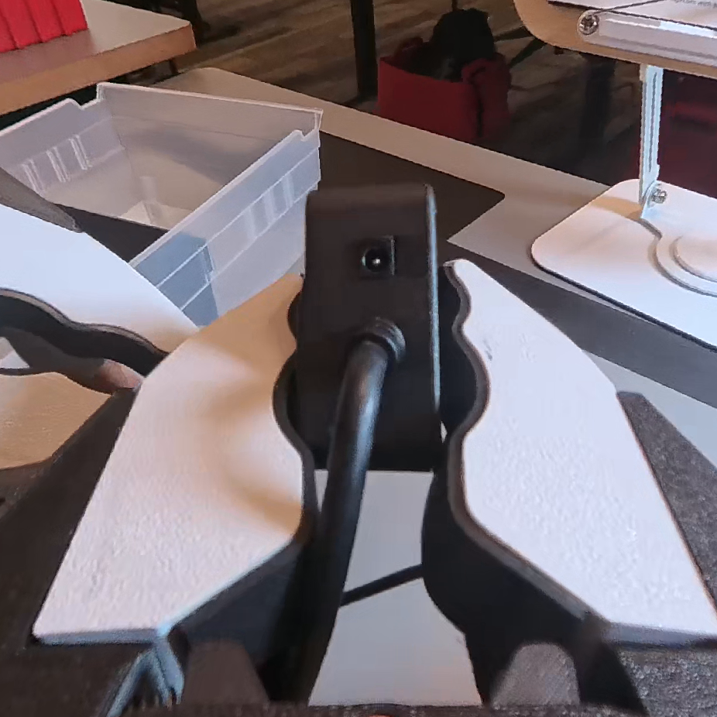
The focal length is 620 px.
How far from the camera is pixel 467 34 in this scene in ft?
6.82

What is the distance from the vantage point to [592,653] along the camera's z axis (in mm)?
64

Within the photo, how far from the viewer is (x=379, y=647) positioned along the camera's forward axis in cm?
26.8

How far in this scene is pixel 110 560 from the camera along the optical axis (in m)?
0.07

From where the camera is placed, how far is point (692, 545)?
71 mm

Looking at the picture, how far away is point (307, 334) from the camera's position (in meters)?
0.10

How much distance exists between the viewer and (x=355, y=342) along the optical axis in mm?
92

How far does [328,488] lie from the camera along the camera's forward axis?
0.255ft

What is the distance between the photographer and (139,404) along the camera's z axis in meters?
0.09

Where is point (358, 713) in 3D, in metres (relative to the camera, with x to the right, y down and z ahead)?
(0.000, 0.029, 0.054)
